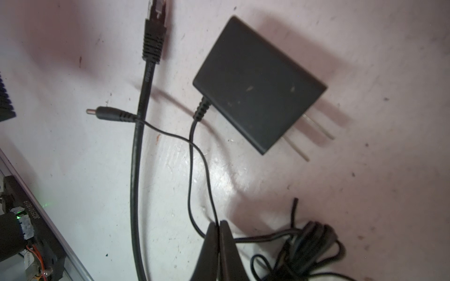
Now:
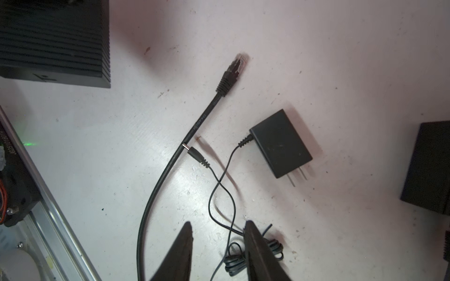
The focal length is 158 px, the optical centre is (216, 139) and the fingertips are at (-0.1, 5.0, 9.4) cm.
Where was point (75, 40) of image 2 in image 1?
out of view
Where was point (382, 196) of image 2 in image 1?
out of view
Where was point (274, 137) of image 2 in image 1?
[233, 78]
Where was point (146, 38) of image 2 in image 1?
[75, 47]
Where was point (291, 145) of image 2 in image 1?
[271, 78]
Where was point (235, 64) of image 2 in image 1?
[152, 4]
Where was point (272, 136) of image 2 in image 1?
[230, 77]
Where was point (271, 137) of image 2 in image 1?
[229, 81]
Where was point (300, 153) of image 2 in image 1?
[294, 88]
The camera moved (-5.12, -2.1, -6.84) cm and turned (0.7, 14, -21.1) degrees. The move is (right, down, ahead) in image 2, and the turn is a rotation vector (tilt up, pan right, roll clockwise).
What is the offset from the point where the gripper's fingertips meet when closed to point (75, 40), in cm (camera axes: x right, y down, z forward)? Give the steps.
In image 1: out of view, so can't triangulate
Estimated depth ≈ 10.9 cm
Right of the camera ≈ -9.7 cm
Down from the camera ≈ -6.4 cm
From the fingertips = (right, down, depth) − fingertips = (-9.7, -6.4, 10.9) − (-0.1, 5.0, 9.4) = (-9.6, -11.4, 1.5) cm
If I closed now, would that point be between the fingertips? no
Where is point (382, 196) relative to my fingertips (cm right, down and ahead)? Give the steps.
In image 1: out of view, so can't triangulate
Estimated depth ≈ 14.3 cm
Right of the camera ≈ 15.1 cm
Down from the camera ≈ 4.8 cm
From the fingertips = (right, down, depth) − fingertips = (15.1, 4.8, 14.3) − (-0.1, 5.0, 9.4) = (15.2, -0.2, 4.9) cm
If I closed now, would that point be between the fingertips? no
